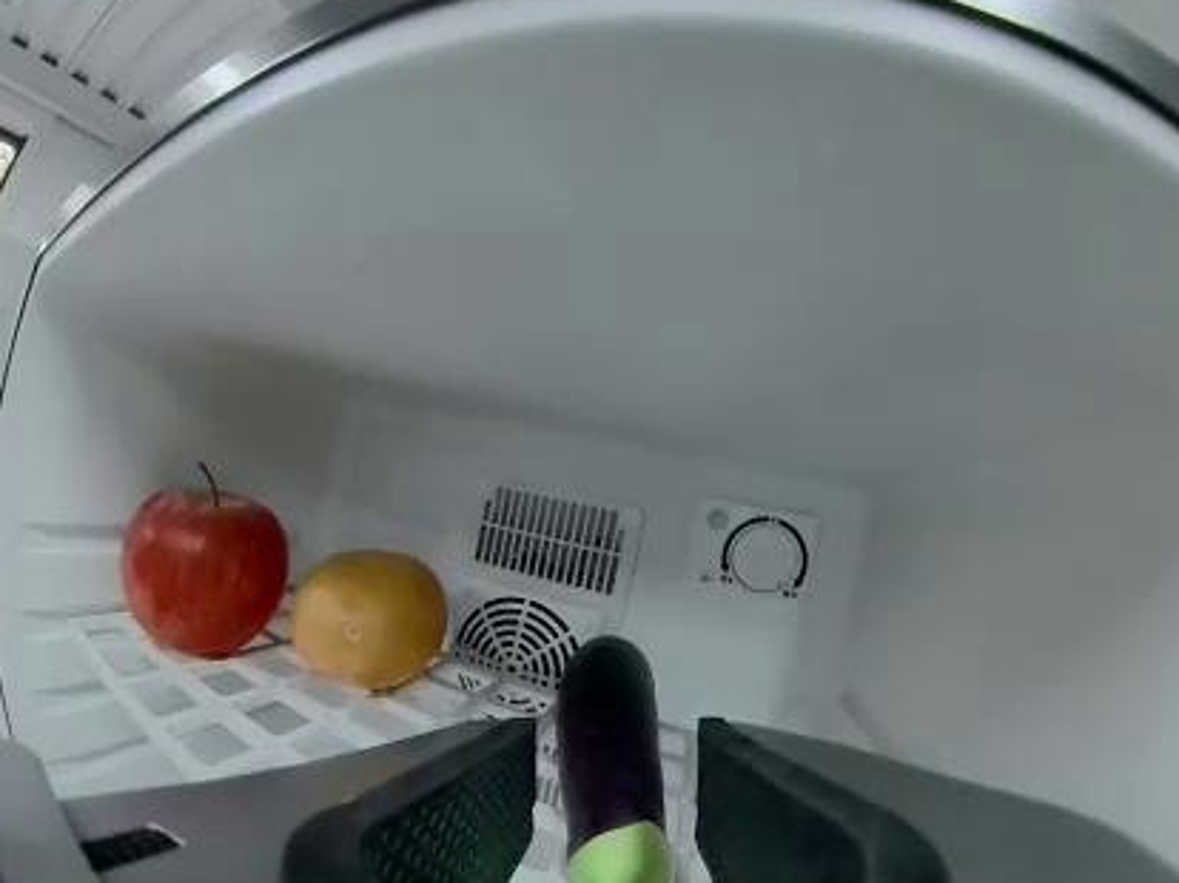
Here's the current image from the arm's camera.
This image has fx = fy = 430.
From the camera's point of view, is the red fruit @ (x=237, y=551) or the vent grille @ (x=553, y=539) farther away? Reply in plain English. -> Out of the vent grille @ (x=553, y=539) and the red fruit @ (x=237, y=551), the one further from the camera is the vent grille.
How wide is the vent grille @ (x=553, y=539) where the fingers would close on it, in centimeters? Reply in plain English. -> The width of the vent grille @ (x=553, y=539) is 4.7 cm.
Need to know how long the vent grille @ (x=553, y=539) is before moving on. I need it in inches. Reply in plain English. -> Judging from the image, the vent grille @ (x=553, y=539) is about 3.4 in long.
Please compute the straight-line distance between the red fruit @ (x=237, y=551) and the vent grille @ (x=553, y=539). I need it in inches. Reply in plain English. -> Measured in 3D, the distance from the red fruit @ (x=237, y=551) to the vent grille @ (x=553, y=539) is 6.2 in.
